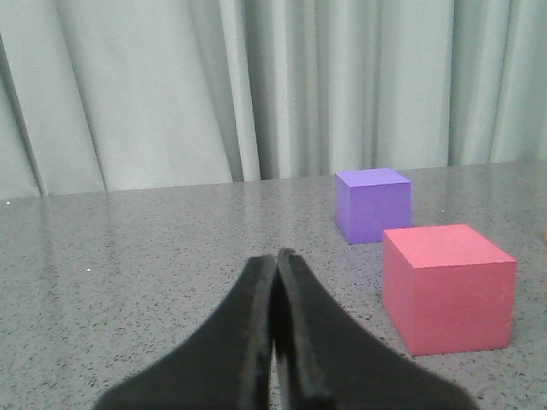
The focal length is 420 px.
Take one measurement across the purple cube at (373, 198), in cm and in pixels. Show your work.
Actual size ≈ 7.9 cm
Endpoints: (373, 169), (373, 241)
Size in the image = 241 - 169 = 72 px
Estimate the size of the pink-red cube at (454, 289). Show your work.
Actual size ≈ 8.3 cm
Endpoints: (383, 289), (513, 289)
Size in the image = 513 - 383 = 130 px
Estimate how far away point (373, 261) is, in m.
0.376
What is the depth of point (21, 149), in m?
0.641
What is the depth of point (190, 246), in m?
0.435
